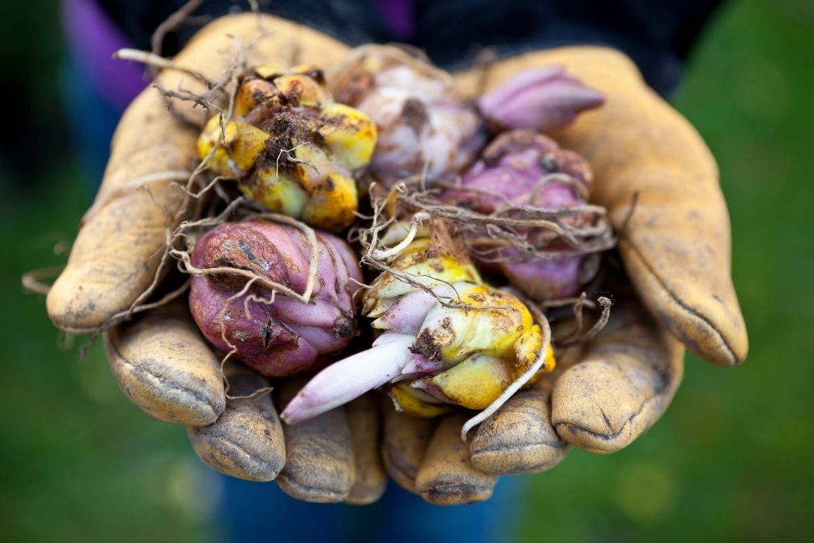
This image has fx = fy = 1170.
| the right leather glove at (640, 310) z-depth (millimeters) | 400 |
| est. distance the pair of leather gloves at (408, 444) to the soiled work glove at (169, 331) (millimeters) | 86 |
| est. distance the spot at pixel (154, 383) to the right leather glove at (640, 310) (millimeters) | 167 |
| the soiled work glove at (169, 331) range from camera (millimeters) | 355 |
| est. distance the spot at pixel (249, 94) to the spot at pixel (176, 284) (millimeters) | 69 |
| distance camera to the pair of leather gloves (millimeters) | 380 |
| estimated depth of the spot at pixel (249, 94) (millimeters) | 362 |
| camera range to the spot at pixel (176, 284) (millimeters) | 386 |
